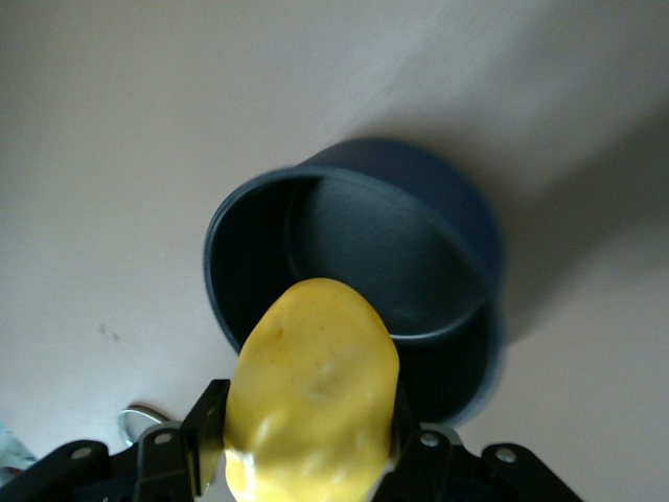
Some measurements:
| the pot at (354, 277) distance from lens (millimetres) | 292 |
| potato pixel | (314, 393) |
